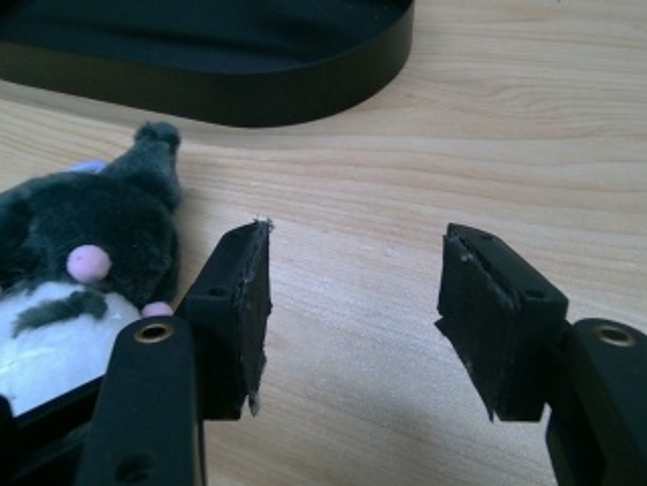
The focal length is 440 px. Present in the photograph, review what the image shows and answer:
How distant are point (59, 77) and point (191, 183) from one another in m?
0.114

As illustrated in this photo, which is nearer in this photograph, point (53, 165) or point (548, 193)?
point (548, 193)

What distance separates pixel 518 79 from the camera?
0.219 meters

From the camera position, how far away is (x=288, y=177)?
0.633ft

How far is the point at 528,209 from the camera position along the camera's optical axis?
0.171 meters

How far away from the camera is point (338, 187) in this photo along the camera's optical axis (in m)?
0.187

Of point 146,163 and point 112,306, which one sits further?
point 146,163

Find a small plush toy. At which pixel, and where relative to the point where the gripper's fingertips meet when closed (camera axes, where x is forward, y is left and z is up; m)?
(43, 274), offset (0.011, 0.088, 0.000)

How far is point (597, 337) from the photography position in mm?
69

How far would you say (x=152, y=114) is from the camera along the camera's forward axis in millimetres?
228

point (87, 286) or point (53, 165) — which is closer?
point (87, 286)

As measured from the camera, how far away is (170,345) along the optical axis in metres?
0.066

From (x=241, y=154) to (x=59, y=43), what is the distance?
17.2cm

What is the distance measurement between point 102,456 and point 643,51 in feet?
0.936

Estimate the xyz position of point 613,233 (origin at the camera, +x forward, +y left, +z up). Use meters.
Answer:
(0.161, -0.107, 0.003)

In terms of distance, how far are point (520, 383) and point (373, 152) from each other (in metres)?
0.137

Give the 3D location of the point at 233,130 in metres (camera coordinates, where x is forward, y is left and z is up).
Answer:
(0.215, 0.044, 0.055)

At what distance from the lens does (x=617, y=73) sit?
8.50 inches
